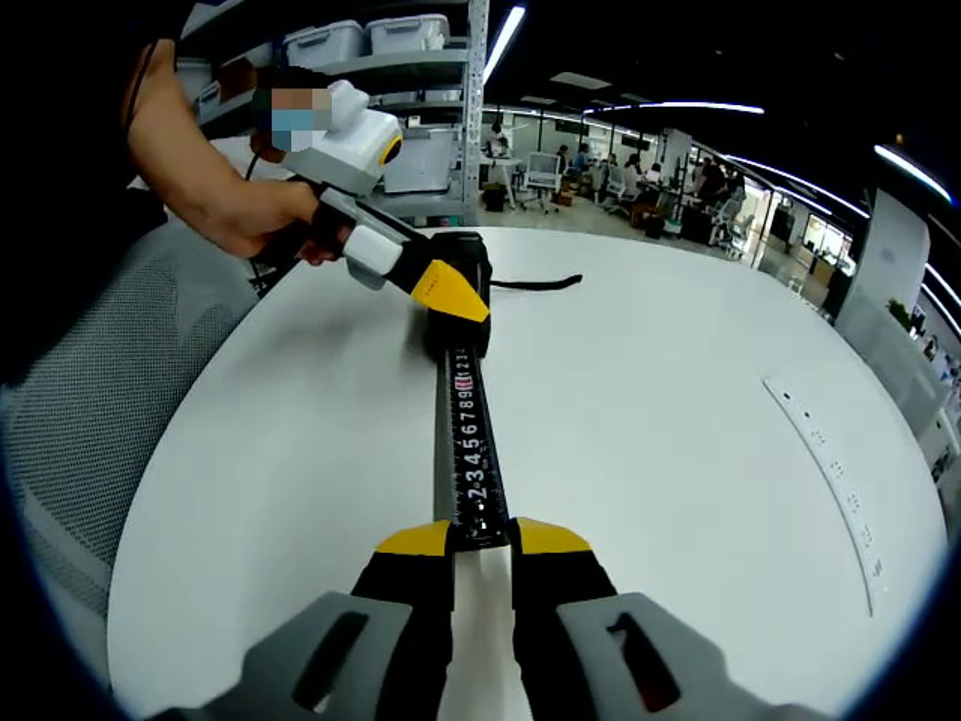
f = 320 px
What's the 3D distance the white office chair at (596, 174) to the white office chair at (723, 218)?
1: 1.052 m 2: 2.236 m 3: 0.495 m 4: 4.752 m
2
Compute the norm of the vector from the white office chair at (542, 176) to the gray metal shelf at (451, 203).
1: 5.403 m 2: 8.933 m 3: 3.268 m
3
